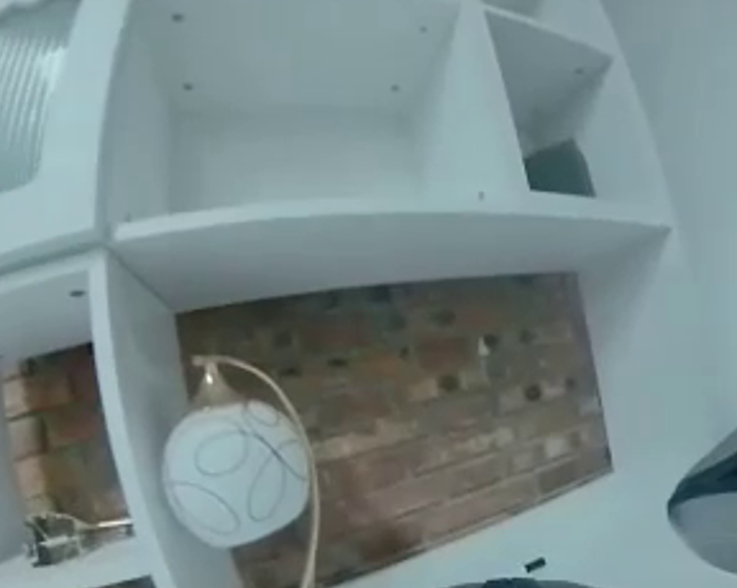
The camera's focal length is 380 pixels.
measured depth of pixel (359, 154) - 65.7 centimeters.
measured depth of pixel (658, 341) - 50.0 centimeters.
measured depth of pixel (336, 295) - 64.8 centimeters.
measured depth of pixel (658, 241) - 49.8 centimeters.
